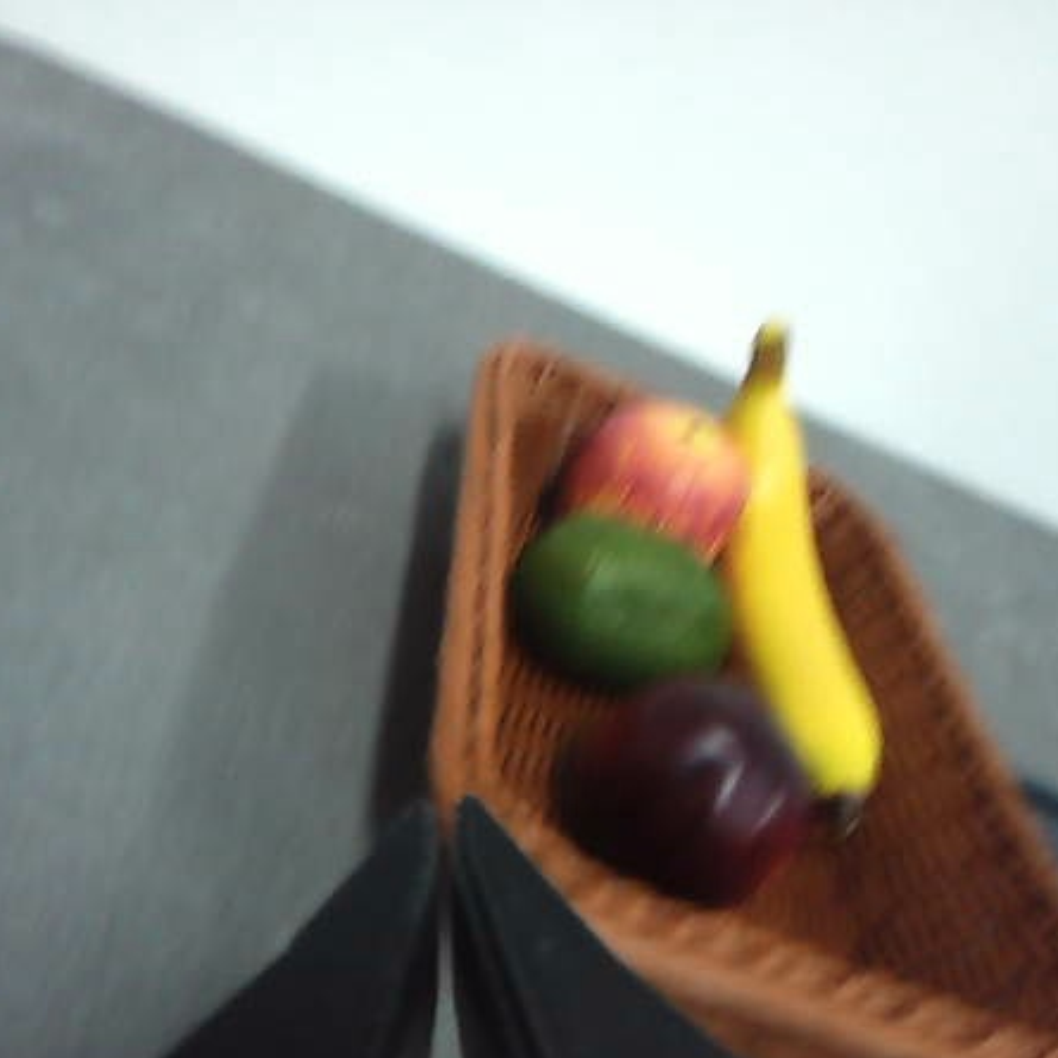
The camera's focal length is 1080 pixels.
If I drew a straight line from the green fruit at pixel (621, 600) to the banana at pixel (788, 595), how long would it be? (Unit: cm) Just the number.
9.1

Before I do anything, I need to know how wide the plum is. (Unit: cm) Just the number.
5.8

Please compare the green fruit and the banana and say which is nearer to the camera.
green fruit

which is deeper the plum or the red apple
red apple

